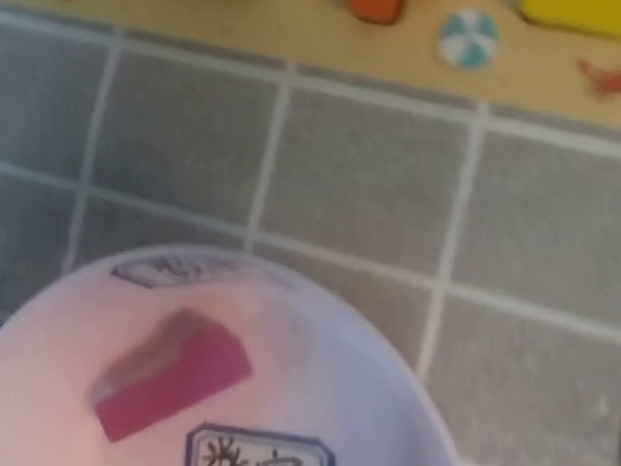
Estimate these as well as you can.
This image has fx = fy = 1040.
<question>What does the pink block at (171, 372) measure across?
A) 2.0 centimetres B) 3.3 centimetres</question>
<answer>A</answer>
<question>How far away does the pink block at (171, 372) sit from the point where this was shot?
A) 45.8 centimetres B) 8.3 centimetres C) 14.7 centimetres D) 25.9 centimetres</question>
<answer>D</answer>
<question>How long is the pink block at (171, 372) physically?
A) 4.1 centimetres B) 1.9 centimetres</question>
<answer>A</answer>
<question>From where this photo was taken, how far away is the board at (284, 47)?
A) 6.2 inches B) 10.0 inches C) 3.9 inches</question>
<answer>B</answer>
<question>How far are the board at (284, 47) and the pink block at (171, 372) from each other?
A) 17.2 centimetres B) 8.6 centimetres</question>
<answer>B</answer>
